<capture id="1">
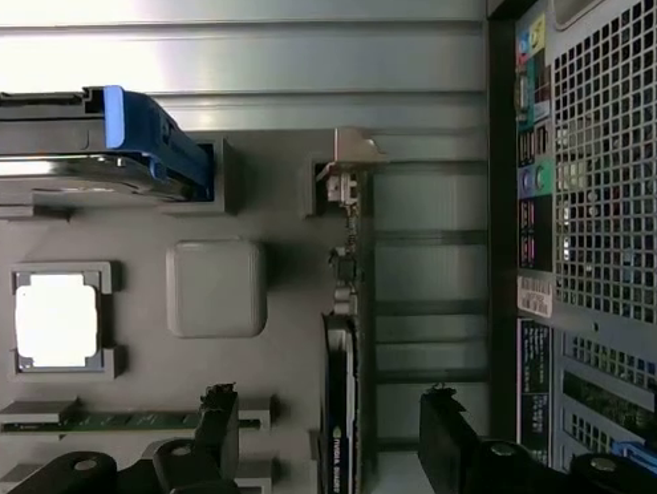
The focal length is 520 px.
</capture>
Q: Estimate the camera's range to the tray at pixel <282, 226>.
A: The tray at pixel <282, 226> sits 292 millimetres from the camera.
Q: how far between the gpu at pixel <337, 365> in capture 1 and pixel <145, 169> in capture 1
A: Straight-line distance, the gpu at pixel <337, 365> in capture 1 to pixel <145, 169> in capture 1: 112 millimetres.
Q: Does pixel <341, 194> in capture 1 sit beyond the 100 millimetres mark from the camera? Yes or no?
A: Yes.
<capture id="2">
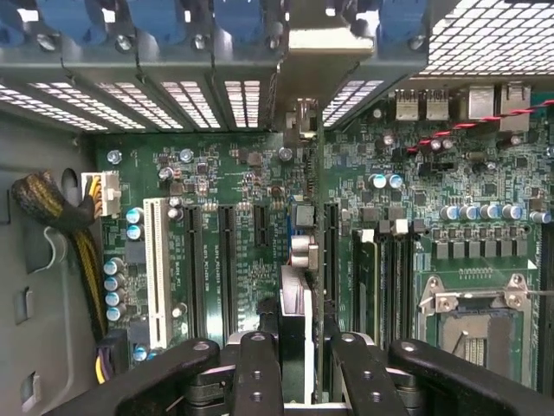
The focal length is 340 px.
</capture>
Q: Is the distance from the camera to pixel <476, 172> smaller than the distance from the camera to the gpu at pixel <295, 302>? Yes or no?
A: No.
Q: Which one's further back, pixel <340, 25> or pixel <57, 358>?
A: Between pixel <340, 25> and pixel <57, 358>, the one lying at greater depth is pixel <57, 358>.
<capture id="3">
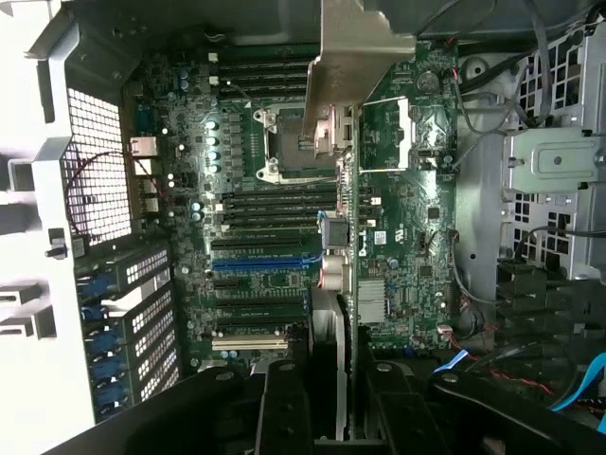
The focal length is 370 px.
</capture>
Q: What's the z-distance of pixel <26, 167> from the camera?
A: Measured from the camera, pixel <26, 167> is 348 millimetres away.
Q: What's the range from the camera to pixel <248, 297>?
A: The depth of pixel <248, 297> is 381 millimetres.
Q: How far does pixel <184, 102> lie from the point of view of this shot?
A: Pixel <184, 102> lies at roughly 355 millimetres from the camera.
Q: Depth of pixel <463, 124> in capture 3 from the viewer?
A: The picture puts pixel <463, 124> in capture 3 at a depth of 355 millimetres.
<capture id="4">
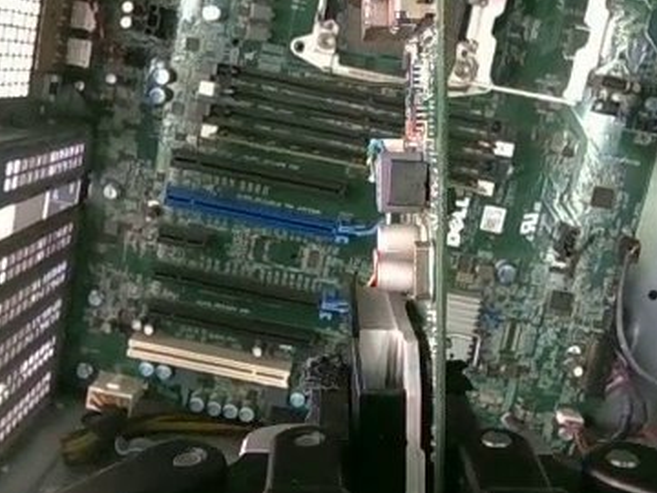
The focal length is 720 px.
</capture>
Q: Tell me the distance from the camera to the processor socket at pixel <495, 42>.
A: Looking through the camera, the processor socket at pixel <495, 42> is about 338 millimetres away.
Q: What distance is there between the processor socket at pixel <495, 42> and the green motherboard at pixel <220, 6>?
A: The segment joining the processor socket at pixel <495, 42> and the green motherboard at pixel <220, 6> has a length of 137 millimetres.
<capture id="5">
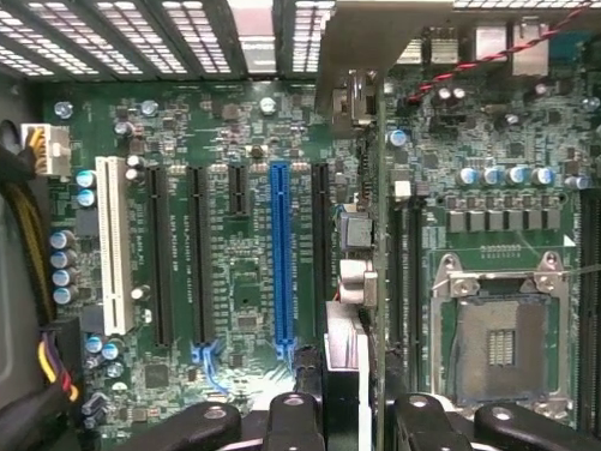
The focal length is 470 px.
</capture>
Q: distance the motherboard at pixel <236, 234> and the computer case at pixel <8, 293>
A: The 3D distance between the motherboard at pixel <236, 234> and the computer case at pixel <8, 293> comes to 105 millimetres.
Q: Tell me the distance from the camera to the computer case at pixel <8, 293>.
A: The range from the camera to the computer case at pixel <8, 293> is 216 millimetres.
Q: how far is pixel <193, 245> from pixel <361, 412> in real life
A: Pixel <193, 245> lies at a distance from pixel <361, 412> of about 144 millimetres.
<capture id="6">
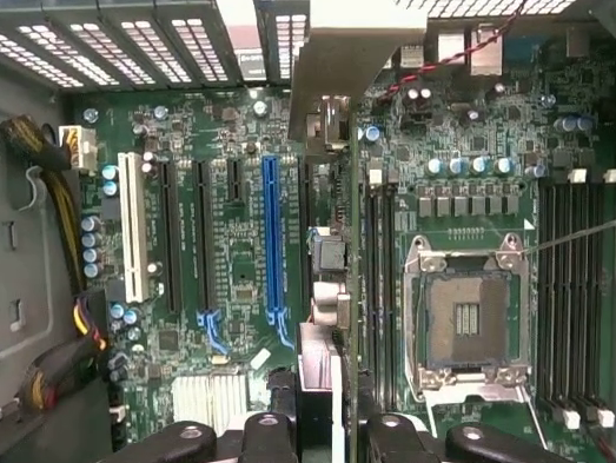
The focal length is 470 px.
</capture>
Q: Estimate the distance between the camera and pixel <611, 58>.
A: Relative to the camera, pixel <611, 58> sits at a depth of 281 millimetres.
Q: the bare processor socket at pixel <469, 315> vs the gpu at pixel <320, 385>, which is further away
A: Comparing how far the bare processor socket at pixel <469, 315> and the gpu at pixel <320, 385> are from the camera, the farther is the bare processor socket.
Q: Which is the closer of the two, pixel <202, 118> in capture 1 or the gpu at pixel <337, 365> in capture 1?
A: Of the two, pixel <202, 118> in capture 1 and the gpu at pixel <337, 365> in capture 1, the one nearest the camera is the gpu at pixel <337, 365> in capture 1.
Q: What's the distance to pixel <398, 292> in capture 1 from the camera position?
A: Pixel <398, 292> in capture 1 is at a depth of 301 millimetres.
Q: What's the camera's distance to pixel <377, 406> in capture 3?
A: The picture puts pixel <377, 406> in capture 3 at a depth of 88 millimetres.
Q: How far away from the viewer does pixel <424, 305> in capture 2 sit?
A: The z-distance from the camera to pixel <424, 305> in capture 2 is 214 millimetres.
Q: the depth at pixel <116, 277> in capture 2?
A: Measured from the camera, pixel <116, 277> in capture 2 is 196 millimetres away.
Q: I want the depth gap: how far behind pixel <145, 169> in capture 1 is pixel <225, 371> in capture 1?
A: Pixel <225, 371> in capture 1 is more remote from the camera than pixel <145, 169> in capture 1 by 132 millimetres.
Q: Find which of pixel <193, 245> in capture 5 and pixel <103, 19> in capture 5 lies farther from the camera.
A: Measured from the camera, the farther of pixel <193, 245> in capture 5 and pixel <103, 19> in capture 5 is pixel <193, 245> in capture 5.
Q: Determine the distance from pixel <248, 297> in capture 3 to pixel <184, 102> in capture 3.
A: Between pixel <248, 297> in capture 3 and pixel <184, 102> in capture 3, the distance is 200 millimetres.
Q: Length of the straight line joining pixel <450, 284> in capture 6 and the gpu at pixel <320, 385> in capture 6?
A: Going straight from pixel <450, 284> in capture 6 to the gpu at pixel <320, 385> in capture 6 covers 178 millimetres.
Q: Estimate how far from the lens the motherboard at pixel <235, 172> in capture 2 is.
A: Looking through the camera, the motherboard at pixel <235, 172> in capture 2 is about 203 millimetres away.
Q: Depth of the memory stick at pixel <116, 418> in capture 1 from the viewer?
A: The memory stick at pixel <116, 418> in capture 1 sits 276 millimetres from the camera.
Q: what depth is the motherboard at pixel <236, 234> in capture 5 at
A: In camera coordinates, the motherboard at pixel <236, 234> in capture 5 has a depth of 241 millimetres.
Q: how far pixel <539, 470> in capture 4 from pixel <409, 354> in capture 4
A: Straight-line distance, pixel <539, 470> in capture 4 to pixel <409, 354> in capture 4: 31 millimetres.
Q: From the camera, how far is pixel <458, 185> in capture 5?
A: The distance between the lens and pixel <458, 185> in capture 5 is 243 millimetres.
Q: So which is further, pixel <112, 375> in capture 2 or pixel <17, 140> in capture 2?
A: Of pixel <112, 375> in capture 2 and pixel <17, 140> in capture 2, the more distant from the viewpoint is pixel <112, 375> in capture 2.
